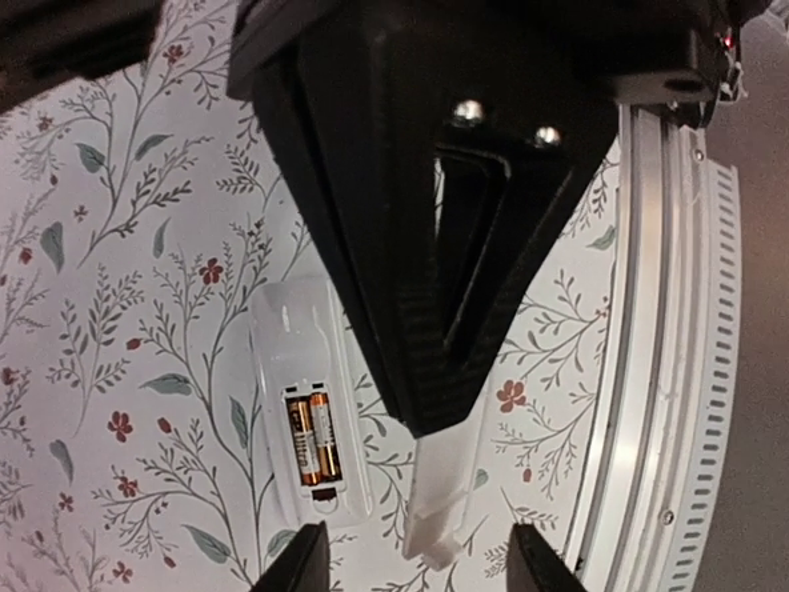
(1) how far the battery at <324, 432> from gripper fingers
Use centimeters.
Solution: Right now, the battery at <324, 432> is 13.4 cm from the gripper tips.
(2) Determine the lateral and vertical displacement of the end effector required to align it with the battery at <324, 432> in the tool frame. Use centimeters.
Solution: To line the gripper up with the battery at <324, 432> in its own frame, it should move 4.7 cm left and 5.9 cm down.
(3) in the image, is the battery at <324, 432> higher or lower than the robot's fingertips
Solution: The battery at <324, 432> is higher in the image.
